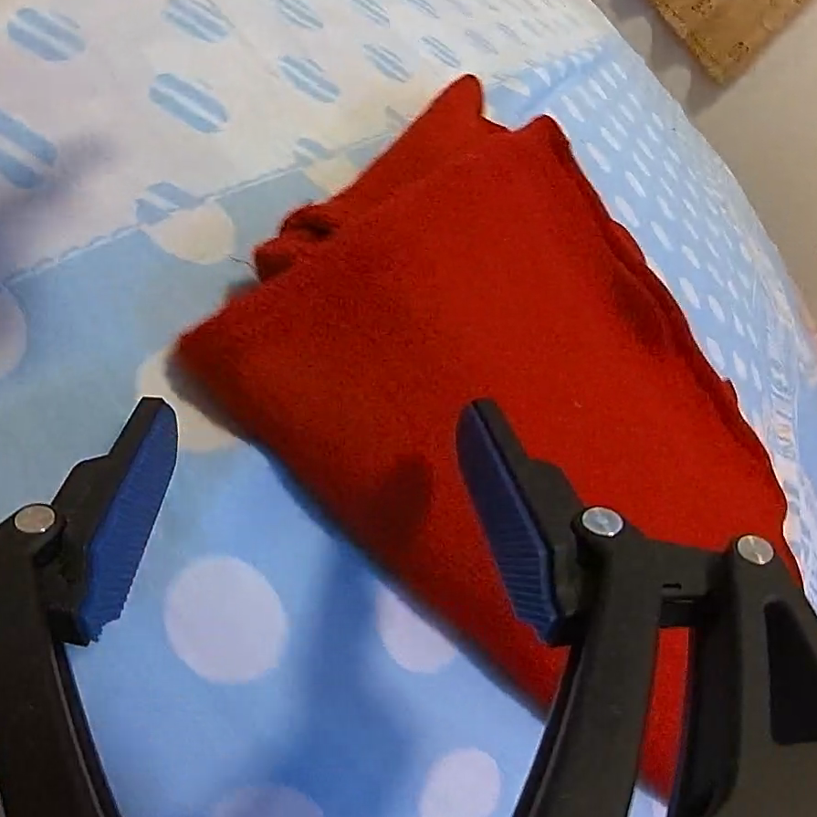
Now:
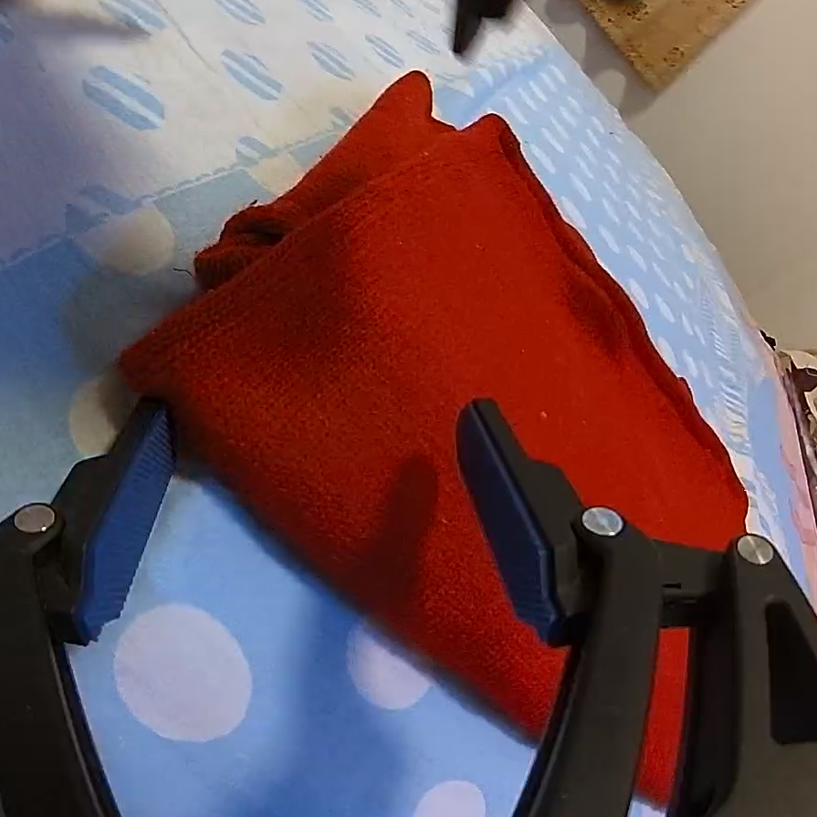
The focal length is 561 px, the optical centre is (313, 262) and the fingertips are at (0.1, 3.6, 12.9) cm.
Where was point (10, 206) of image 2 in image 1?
[85, 200]
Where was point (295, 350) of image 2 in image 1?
[340, 339]
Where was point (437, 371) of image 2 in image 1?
[473, 359]
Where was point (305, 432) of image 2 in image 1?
[347, 410]
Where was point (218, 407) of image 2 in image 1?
[267, 387]
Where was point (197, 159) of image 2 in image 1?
[257, 159]
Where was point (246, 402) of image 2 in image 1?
[293, 383]
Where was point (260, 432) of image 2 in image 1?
[306, 410]
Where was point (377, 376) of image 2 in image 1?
[416, 362]
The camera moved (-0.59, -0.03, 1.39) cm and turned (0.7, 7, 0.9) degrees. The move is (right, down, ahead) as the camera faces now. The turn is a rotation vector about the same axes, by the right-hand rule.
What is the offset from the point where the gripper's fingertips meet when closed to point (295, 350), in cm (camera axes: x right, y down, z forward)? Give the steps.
Same point in image 1: (340, 339)
Lens distortion: small
Without the rotation = (340, 339) rotated by (-0.7, -7, -0.9) degrees = (273, 346)
Disparity in x = 273 - 295 = -22 px
Pixels from centre = 273 - 313 = -40 px
Depth = (focal length · move right - pixels from centre · move ahead) / disparity = (561 · (-0.59) - (-40) · 1.39) / (-22) = (-330.99 - (-55.6)) / (-22) = -275.39 / (-22) = 12.5 cm
Right of the camera = (x - centre x) · depth / focal length = (295 - 313) · 12.5 / 561 = -0.4 cm
Down from the camera = (y - centre y) · depth / focal length = (350 - 262) · 12.5 / 561 = 2.0 cm
From the fingertips = (right, down, depth) - fingertips = (-0.4, 2.0, 12.5) - (0.1, 3.6, 12.9) = (-0.5, -1.6, -0.4) cm
Would closing now pinch that exact spot? maybe
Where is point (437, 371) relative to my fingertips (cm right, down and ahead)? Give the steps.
Same point in image 1: (473, 359)
Lens distortion: too large to triangulate
Estimated depth ≈ 15.1 cm
Right of the camera ≈ 3.5 cm
Down from the camera ≈ 3.0 cm
From the fingertips = (right, down, depth) - fingertips = (3.5, 3.0, 15.1) - (0.1, 3.6, 12.9) = (3.4, -0.6, 2.2) cm
Would closing now pinch that exact spot? no
